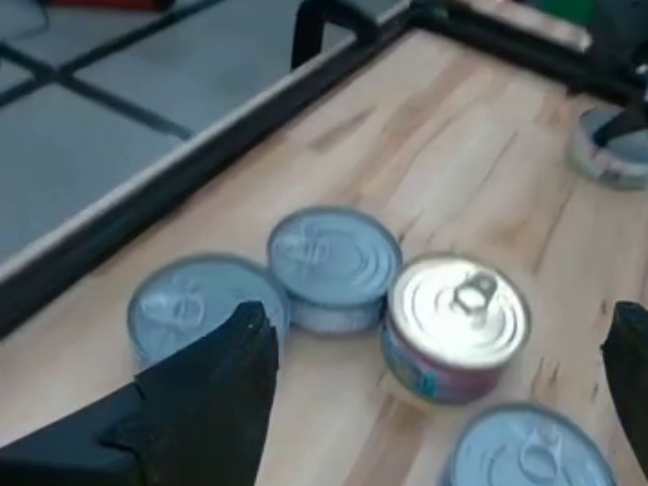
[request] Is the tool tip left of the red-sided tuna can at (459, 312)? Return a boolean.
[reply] True
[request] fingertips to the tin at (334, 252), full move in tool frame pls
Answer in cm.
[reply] 4.5 centimeters left / 8.6 centimeters down / 25.8 centimeters forward.
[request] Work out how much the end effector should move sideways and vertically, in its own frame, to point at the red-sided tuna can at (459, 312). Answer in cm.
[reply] 3.2 centimeters right / 10.8 centimeters down.
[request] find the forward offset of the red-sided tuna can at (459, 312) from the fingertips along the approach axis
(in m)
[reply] 0.217 meters.
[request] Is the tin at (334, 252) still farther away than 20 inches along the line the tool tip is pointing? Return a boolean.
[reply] False
